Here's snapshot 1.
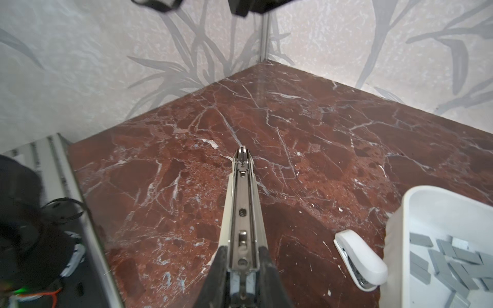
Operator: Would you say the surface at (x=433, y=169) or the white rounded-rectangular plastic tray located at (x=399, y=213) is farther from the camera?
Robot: The surface at (x=433, y=169)
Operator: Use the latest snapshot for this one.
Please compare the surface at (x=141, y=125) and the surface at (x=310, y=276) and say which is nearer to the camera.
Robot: The surface at (x=310, y=276)
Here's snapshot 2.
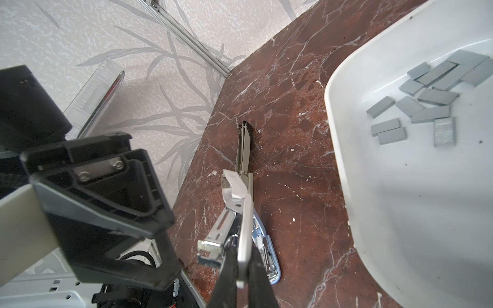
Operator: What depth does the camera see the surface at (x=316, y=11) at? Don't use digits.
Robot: Forty-four centimetres
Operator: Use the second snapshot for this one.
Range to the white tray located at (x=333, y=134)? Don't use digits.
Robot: Nineteen centimetres
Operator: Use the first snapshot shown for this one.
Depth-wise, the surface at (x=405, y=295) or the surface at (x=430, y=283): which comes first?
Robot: The surface at (x=405, y=295)
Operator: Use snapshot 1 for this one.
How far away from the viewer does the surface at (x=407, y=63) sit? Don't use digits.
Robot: Forty-seven centimetres
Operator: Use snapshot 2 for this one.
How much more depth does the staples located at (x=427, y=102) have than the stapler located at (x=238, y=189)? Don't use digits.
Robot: Six centimetres
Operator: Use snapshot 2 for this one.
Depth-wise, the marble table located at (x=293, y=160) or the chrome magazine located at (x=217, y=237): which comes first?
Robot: The chrome magazine
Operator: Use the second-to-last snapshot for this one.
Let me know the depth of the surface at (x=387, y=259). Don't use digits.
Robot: Twenty-one centimetres
